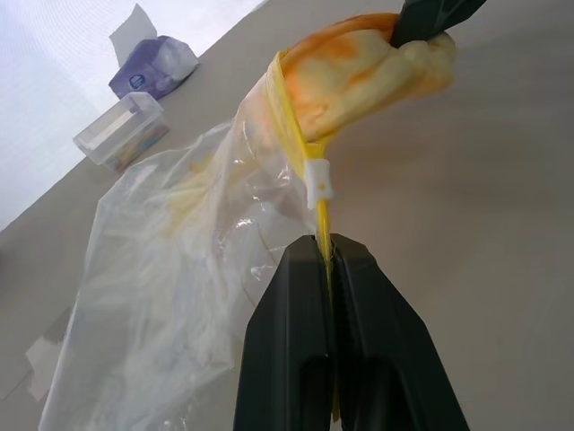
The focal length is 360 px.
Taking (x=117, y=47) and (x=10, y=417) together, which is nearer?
(x=10, y=417)

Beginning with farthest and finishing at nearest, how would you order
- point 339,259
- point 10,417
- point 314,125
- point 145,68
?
point 145,68, point 10,417, point 314,125, point 339,259

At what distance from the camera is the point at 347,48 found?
0.153m

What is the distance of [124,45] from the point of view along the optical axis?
0.557 meters

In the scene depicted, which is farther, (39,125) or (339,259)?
(39,125)

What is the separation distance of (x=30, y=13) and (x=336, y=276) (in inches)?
32.00

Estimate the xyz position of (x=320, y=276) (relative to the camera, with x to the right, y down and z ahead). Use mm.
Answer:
(7, 12, 74)

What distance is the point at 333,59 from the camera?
15.3cm

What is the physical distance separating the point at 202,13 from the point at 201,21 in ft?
0.057

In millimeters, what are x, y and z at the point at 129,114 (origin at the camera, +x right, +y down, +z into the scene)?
(-207, -137, 457)

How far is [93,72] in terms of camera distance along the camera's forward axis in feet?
2.318

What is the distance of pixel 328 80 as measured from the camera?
15.1cm

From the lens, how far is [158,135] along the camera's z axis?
1.381 feet

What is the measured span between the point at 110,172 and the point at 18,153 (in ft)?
1.312

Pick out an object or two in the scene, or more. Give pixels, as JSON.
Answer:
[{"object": "yellow seal strip", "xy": [289, 125]}]

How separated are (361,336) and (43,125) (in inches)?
32.68

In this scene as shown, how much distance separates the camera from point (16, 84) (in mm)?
646

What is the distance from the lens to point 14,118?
0.664 metres
